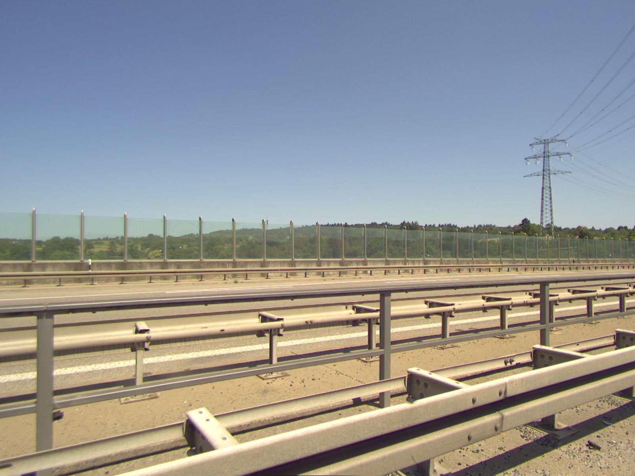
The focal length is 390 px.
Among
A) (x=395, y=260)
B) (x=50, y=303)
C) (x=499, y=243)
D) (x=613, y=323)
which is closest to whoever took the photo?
(x=613, y=323)

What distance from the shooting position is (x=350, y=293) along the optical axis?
14.0m

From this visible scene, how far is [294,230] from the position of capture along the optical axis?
2605 centimetres

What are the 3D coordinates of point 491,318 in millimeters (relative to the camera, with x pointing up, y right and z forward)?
(-1639, 3677, 8244)

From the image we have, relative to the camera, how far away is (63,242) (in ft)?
64.5

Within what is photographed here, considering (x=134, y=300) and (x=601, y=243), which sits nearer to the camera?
(x=134, y=300)

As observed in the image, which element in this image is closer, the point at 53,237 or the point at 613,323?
the point at 613,323

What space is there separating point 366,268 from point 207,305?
19.1m

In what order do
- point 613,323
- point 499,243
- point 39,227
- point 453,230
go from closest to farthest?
point 613,323 < point 39,227 < point 453,230 < point 499,243

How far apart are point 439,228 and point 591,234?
85.7 ft

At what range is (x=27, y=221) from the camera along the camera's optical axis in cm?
1873

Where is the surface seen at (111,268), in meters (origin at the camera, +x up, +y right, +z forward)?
(-1.45, -10.21, 19.35)

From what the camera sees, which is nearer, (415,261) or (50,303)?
(50,303)

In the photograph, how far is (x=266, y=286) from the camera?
57.2 feet

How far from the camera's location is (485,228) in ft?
119

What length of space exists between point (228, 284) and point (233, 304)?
7.69m

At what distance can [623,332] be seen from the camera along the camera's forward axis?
6.37 meters

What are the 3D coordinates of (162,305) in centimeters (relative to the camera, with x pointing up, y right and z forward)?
(-181, -432, 1084)

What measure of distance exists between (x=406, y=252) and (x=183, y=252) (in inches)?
680

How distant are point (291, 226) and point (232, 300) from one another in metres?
14.4

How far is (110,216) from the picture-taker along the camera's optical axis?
20.5 metres

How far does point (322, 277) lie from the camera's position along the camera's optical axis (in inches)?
927

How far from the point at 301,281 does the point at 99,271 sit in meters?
9.97
